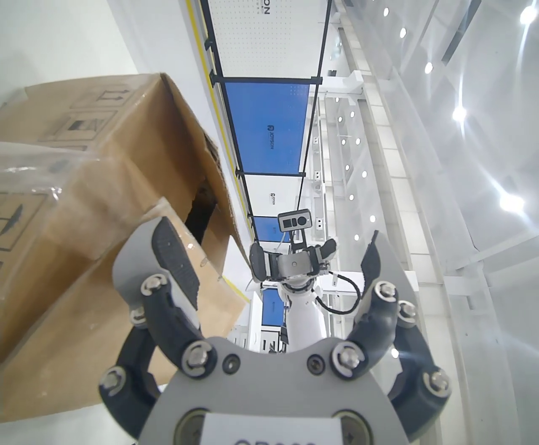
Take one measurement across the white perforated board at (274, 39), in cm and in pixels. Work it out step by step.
True size ≈ 98.3 cm
Edge pixels: (215, 39), (321, 39)
Size in pixels = 321 − 215 = 106 px
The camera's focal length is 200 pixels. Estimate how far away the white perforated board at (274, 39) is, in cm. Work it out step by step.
Distance = focal length × true size / size in pixels = 200 × 98.3 / 106 = 185.5 cm
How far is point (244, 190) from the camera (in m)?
3.60
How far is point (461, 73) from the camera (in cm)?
328.2
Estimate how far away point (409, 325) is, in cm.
7.4
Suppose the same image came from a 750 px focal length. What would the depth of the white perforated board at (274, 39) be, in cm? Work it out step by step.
Distance = focal length × true size / size in pixels = 750 × 98.3 / 106 = 695.5 cm
